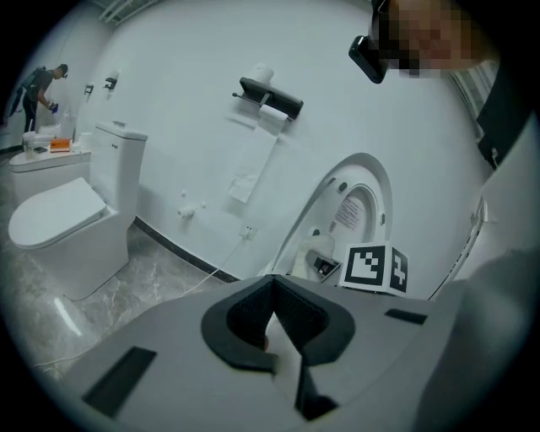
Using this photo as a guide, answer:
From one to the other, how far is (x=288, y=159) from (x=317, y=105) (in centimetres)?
30.4

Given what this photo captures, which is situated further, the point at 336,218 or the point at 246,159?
the point at 246,159

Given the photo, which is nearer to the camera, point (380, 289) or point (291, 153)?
point (380, 289)

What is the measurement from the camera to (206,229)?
2.229 feet

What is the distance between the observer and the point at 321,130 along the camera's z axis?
0.493 metres

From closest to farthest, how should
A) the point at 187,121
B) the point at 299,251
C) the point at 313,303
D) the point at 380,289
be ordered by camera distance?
the point at 313,303, the point at 380,289, the point at 299,251, the point at 187,121

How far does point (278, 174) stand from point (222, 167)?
0.271 m

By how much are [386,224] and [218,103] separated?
93.4cm

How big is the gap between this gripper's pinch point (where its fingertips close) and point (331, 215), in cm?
29.5

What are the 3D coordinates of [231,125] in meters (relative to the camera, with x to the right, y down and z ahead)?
(-0.185, -0.423, 0.510)

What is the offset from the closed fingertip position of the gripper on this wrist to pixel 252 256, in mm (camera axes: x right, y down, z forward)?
(-113, 185, 598)

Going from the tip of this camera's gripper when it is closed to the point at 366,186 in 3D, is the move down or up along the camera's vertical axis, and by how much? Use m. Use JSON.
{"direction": "up", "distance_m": 0.157}

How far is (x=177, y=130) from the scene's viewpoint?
0.520m

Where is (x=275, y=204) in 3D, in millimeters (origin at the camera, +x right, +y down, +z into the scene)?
(21, -53, 610)

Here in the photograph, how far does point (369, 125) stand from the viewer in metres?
0.459

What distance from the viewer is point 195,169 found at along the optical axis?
58.3cm

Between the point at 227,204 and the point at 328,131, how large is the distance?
602 mm

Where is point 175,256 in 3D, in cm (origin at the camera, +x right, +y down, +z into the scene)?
(-67.0, 28.4, 74.6)

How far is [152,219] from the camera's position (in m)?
0.699

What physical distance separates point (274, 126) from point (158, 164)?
0.700m

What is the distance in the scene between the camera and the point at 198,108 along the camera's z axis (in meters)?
0.483

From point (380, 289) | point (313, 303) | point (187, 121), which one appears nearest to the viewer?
point (313, 303)

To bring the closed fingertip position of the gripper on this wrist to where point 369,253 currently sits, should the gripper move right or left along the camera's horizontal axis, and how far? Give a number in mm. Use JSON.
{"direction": "right", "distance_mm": 122}

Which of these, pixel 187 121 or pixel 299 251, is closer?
pixel 299 251

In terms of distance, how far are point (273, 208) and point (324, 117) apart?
1.628 feet

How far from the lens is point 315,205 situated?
342 millimetres

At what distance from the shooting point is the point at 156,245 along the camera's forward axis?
0.719 m
